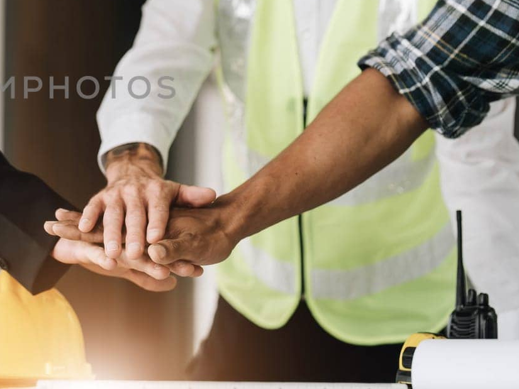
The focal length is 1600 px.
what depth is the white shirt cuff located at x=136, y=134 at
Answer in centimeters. 217.3
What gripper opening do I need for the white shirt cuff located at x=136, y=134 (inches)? 3.8
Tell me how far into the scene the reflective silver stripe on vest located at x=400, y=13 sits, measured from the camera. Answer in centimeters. 214.0
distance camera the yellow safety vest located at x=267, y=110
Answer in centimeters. 218.0
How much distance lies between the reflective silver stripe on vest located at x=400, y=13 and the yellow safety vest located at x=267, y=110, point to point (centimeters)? 21.8
